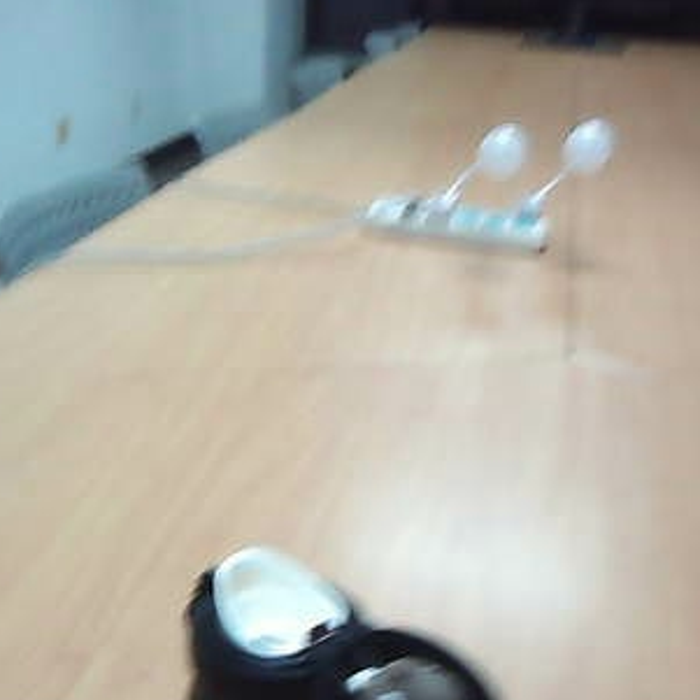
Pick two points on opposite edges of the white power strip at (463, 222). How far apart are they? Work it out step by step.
Real span ≈ 30.0 cm
Edge pixels: (369, 210), (546, 234)
Span in the image = √((546 − 369)² + (234 − 210)²) = 179 px
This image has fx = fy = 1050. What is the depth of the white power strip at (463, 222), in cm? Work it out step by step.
Depth = focal length × real span / span in the image = 1050 × 30.0 / 179 = 176.0 cm
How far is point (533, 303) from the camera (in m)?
1.454
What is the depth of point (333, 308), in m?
1.388
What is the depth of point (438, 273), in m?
1.566
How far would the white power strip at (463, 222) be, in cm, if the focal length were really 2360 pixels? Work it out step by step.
Depth = focal length × real span / span in the image = 2360 × 30.0 / 179 = 395.5 cm
